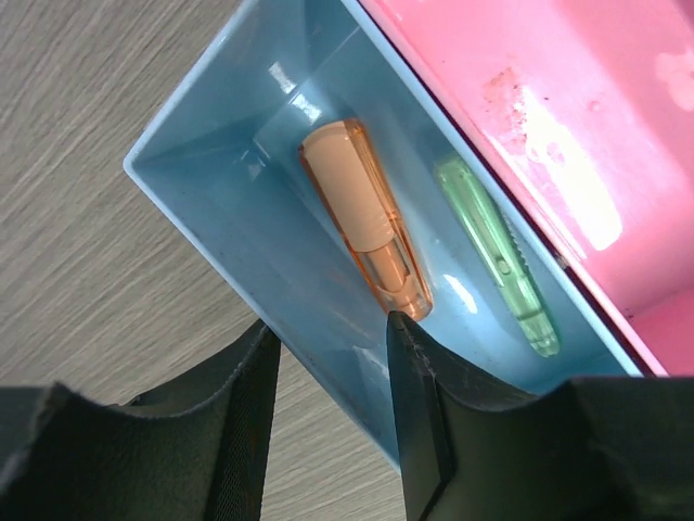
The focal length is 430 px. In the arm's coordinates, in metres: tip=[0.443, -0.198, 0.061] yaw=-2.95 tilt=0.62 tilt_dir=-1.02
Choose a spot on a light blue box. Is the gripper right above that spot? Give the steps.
Light blue box: pixel (293, 65)
Going straight down, the gripper lands at: (338, 315)
Gap right in the image ≈ -0.019 m
Gap up in the image ≈ 0.083 m
Image right, in the arm's axes = (cos(yaw), sin(yaw)) = (cos(-2.95), sin(-2.95)) = (-0.982, -0.190)
Image up, in the arm's axes = (-sin(yaw), cos(yaw)) = (0.190, -0.982)
Move = gap right · image right + gap up · image up = -0.019 · (-0.982, -0.190) + 0.083 · (0.190, -0.982) = (0.034, -0.078) m
Goal = tip + move = (0.443, -0.198) + (0.034, -0.078) = (0.477, -0.276) m
Length of the move = √(0.034² + (-0.078)²) = 0.085 m
Lined up (within 0.02 m)? 0.085 ≥ 0.02, so no
